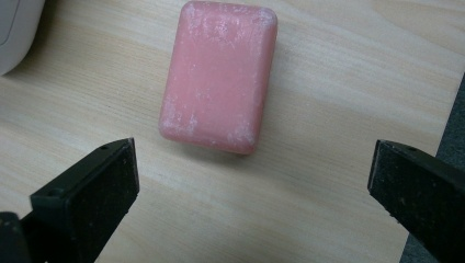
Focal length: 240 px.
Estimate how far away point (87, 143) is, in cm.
16.3
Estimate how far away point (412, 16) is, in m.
0.138
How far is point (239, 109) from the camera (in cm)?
12.0
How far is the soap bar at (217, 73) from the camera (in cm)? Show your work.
Actual size ≈ 5.2 cm
Opposite edges: (170, 65), (267, 83)
Size in the image = sqrt((267 - 170)^2 + (83 - 65)^2) = 99 px
Distance = focal length * actual size / size in the image = 240 * 5.2 / 99 = 12.6 cm
